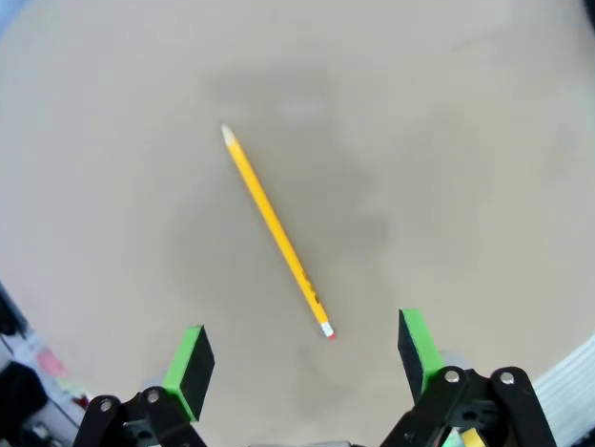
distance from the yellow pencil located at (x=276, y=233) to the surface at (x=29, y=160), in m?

0.226

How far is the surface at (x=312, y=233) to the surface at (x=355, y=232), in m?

0.031

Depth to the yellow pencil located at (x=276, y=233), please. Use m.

0.242

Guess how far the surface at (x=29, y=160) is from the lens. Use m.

0.230

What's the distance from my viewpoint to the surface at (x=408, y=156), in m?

0.234

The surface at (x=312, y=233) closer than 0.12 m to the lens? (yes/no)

No.

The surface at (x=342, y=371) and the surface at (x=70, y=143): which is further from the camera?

surface at (x=342, y=371)

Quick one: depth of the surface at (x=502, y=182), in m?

0.239

